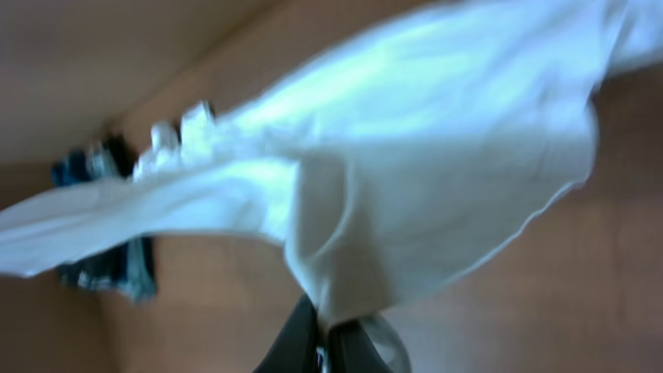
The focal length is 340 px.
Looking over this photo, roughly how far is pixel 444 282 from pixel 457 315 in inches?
1.99

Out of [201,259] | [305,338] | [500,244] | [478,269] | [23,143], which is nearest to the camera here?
[305,338]

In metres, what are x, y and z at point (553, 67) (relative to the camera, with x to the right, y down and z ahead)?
(0.165, -0.086, 0.244)

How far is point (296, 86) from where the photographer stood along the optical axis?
15.38 inches

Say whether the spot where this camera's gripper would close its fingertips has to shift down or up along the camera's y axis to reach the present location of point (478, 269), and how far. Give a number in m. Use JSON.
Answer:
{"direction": "down", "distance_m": 0.044}

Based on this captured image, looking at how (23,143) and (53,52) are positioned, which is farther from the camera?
(23,143)

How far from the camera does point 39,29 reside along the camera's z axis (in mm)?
341

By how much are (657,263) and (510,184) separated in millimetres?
110

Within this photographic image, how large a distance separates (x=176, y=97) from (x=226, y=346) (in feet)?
1.41

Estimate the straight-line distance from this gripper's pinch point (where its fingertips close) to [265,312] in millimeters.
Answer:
444

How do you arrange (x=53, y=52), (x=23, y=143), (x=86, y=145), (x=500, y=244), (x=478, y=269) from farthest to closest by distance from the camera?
(x=86, y=145)
(x=23, y=143)
(x=53, y=52)
(x=478, y=269)
(x=500, y=244)

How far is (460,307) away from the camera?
328 mm

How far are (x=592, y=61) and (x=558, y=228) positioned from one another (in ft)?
0.42

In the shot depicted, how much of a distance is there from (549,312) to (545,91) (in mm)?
184

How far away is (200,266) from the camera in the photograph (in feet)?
1.92

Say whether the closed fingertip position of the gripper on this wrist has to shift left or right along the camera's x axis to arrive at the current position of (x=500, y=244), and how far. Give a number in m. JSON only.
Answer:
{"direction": "right", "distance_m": 0.149}

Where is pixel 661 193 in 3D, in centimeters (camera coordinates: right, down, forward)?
(23.4, 0.5, 23.4)

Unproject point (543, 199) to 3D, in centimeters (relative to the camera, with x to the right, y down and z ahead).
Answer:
(17.4, 1.1, 26.9)

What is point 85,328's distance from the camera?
864 millimetres

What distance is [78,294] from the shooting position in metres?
0.86

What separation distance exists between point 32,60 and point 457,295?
0.55 m

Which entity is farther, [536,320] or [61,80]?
[61,80]

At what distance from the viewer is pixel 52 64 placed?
1.355ft

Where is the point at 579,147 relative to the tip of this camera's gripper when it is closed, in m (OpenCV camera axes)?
(0.191, -0.064, 0.158)

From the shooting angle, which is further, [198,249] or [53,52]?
[198,249]

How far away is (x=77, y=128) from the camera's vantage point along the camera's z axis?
67.8 cm

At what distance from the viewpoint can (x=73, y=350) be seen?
83.8 cm
